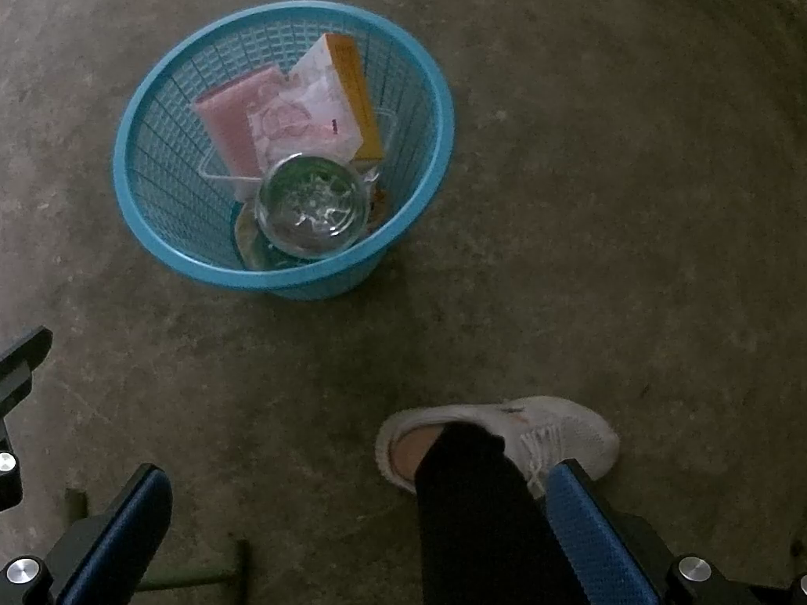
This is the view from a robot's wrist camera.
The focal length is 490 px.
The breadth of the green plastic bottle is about seven centimetres.
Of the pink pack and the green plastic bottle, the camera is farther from the pink pack.
